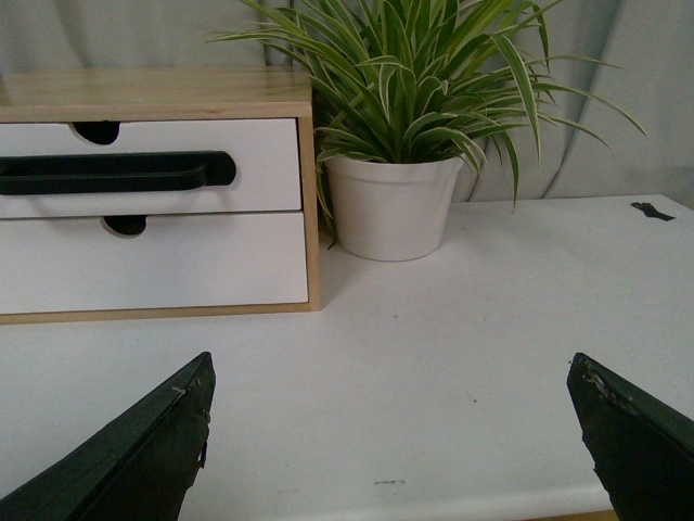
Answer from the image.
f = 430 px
<question>Which lies at the greater depth: the spot at (308, 504) or the spot at (211, 436)?</question>
<answer>the spot at (211, 436)</answer>
<question>Distance, the spot at (59, 45) to the spot at (277, 382)?</question>
<answer>505 mm</answer>
<question>Compare the depth of the spot at (479, 73) and the spot at (509, 342). Which is farther?</question>
<answer>the spot at (479, 73)</answer>
